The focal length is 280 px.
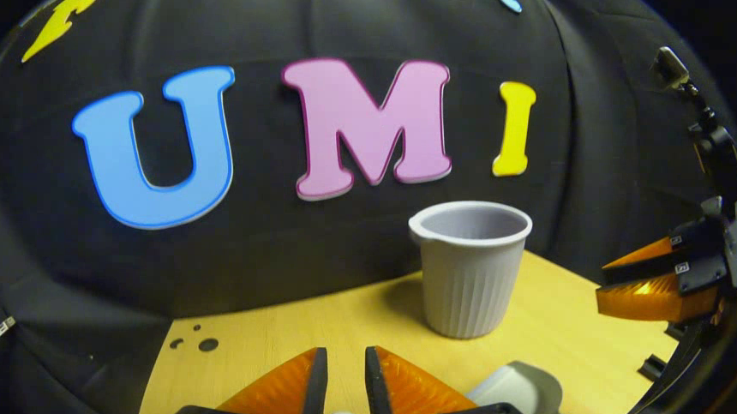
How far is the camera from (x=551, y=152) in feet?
2.227

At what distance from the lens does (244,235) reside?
1.487 ft

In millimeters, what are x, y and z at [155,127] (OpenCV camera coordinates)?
(-326, -153, 318)

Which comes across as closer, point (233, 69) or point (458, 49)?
point (233, 69)

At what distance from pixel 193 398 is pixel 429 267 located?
524 mm

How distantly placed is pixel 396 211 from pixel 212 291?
0.426 metres

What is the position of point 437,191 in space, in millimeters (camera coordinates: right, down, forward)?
(148, -39, 572)

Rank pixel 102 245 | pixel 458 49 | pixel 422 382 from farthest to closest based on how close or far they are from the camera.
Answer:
pixel 458 49 > pixel 102 245 > pixel 422 382

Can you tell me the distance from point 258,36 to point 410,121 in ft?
1.061

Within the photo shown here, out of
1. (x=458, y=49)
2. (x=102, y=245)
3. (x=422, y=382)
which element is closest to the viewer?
(x=422, y=382)

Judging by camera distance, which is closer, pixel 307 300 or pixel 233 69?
pixel 233 69

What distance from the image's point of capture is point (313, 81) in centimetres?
40.2

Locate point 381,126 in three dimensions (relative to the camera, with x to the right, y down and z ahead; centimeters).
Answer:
(2.6, -16.6, 47.9)

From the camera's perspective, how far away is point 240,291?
19.42 inches

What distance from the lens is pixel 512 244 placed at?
37.8 cm

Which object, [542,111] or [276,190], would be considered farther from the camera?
[542,111]

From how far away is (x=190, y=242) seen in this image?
41.1cm

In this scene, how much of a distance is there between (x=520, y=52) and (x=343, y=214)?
2.221 ft

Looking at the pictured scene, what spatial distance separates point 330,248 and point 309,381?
0.452m

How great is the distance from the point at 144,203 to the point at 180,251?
124 mm

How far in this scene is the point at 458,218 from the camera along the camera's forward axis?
0.558 metres

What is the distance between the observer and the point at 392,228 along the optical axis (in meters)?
0.575

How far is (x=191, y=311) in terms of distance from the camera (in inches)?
18.14
